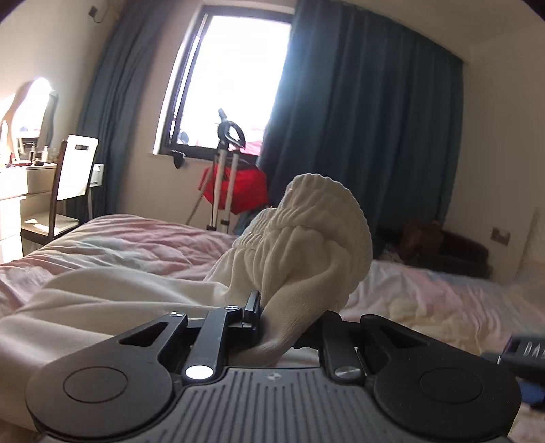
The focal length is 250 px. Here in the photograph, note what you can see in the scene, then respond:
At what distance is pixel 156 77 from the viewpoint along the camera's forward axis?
61.59 inches

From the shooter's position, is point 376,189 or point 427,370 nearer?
point 427,370

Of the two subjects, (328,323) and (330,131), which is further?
(330,131)

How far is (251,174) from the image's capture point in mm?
1423

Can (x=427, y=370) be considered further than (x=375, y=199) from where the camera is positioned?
No

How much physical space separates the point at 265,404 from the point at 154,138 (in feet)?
6.641

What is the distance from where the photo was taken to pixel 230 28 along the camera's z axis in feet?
5.197

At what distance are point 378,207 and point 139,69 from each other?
83.32 inches

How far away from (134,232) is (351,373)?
711 millimetres

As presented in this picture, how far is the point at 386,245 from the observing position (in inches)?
68.91

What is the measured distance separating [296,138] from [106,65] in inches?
66.94

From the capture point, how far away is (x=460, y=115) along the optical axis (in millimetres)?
1594

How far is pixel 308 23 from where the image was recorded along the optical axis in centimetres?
143.7

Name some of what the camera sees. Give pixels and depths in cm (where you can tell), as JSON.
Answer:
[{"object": "chair", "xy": [68, 184], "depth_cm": 107.2}, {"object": "stand", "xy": [232, 180], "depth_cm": 140.3}, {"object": "window", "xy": [232, 82]}, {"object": "garment", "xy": [102, 300]}]

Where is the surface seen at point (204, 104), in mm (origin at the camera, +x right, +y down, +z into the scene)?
(-559, -1031, 1748)

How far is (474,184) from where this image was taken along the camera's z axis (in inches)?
59.58

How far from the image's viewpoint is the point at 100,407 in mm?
38

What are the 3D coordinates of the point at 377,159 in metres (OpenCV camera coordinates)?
(0.725, -0.559, 1.685)
